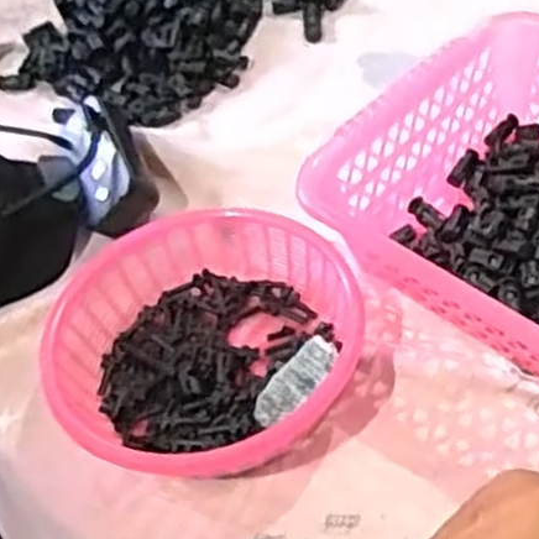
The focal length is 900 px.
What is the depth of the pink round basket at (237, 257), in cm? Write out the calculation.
Opposite edges: (39, 348), (363, 348)
Real size: about 18.1 cm
Size in pixels = 363 - 39 = 324 px
Distance = focal length * real size / size in pixels = 900 * 18.1 / 324 = 50.3 cm
